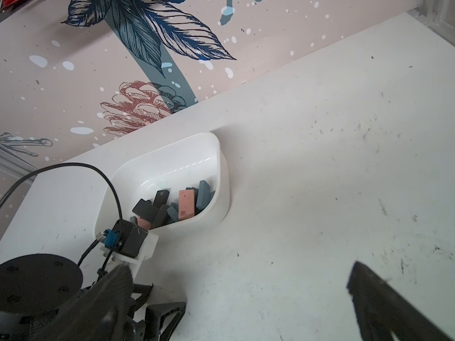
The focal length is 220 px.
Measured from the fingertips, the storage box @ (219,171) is 25 cm away.
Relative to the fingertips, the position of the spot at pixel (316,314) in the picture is lower.
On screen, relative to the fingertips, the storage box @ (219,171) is higher.
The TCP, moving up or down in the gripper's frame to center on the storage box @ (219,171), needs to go 10 cm down.
